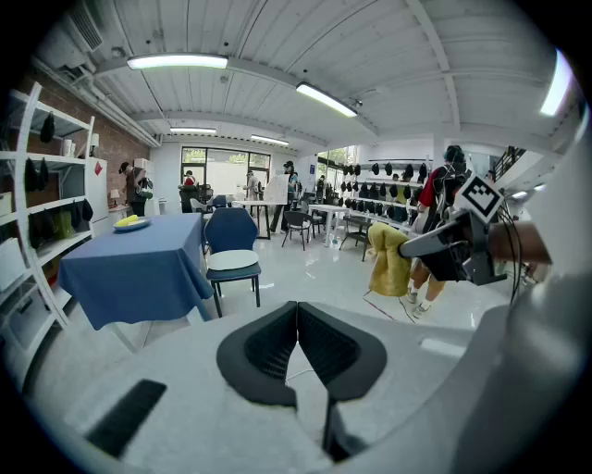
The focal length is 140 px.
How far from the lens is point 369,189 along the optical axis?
2969 millimetres

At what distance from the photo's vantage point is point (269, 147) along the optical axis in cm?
537.6

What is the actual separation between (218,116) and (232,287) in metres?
3.96

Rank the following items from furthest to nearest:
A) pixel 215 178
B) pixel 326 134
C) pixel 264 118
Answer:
1. pixel 215 178
2. pixel 326 134
3. pixel 264 118

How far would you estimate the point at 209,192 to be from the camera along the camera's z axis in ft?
15.21

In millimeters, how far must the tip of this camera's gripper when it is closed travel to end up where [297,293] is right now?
1439

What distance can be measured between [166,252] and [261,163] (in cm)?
631.2

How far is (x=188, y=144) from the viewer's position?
3.83 meters

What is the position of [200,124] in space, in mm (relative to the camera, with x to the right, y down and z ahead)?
(-2891, -3307, 3043)

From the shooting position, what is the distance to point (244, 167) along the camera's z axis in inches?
212.85

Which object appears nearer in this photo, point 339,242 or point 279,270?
point 279,270

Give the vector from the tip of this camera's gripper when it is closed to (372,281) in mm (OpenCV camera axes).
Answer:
(127, 32, 114)

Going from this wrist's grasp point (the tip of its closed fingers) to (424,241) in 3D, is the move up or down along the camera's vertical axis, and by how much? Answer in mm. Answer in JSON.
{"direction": "up", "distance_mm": 43}

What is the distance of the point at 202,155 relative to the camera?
14.378 ft

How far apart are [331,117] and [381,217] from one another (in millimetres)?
2722

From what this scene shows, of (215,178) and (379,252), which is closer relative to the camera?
(379,252)

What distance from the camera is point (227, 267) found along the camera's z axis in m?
0.96

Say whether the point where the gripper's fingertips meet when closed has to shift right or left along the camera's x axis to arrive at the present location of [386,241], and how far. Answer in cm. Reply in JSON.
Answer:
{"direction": "right", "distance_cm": 14.9}

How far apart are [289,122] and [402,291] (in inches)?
178.14

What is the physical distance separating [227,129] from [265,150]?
81.05 inches

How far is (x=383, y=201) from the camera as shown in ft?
8.87

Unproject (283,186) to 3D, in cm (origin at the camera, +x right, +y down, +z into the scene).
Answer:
(-26.8, -98.9, 279.1)

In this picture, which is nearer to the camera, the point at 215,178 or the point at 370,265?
the point at 370,265

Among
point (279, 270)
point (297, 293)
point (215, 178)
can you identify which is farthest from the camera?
point (215, 178)

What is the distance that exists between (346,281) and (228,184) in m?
5.61

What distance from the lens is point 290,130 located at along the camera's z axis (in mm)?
3673

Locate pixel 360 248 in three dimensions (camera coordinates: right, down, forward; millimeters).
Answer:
(1370, 307, 2834)
